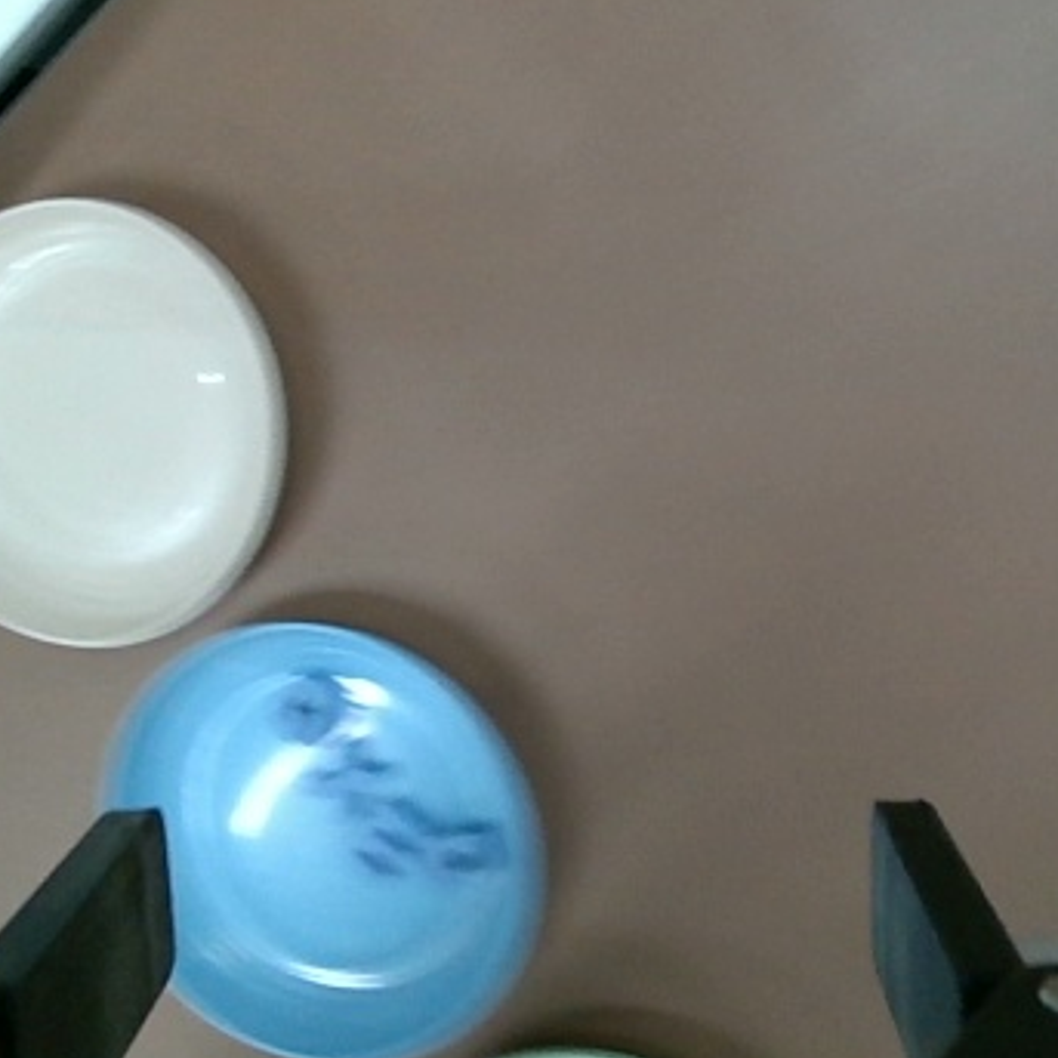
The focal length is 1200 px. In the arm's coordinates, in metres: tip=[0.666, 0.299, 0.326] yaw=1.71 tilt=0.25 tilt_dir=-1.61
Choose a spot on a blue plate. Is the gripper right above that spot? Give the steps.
Blue plate: pixel (356, 843)
Where the gripper would land: (769, 476)
Error right in the image ≈ -0.183 m
Error up in the image ≈ -0.168 m
Image right, in the arm's axes = (cos(yaw), sin(yaw)) = (cos(1.71), sin(1.71)) = (-0.139, 0.990)
Image up, in the arm's axes = (-sin(yaw), cos(yaw)) = (-0.990, -0.139)
Move = error right × image right + error up × image up = -0.183 × (-0.139, 0.990) + (-0.168) × (-0.990, -0.139) = (0.192, -0.158) m
Target = tip + move = (0.666, 0.299) + (0.192, -0.158) = (0.858, 0.141) m
Length of the move = √(0.192² + (-0.158)²) = 0.249 m
Lined up (within 0.02 m)? 0.249 ≥ 0.02, so no
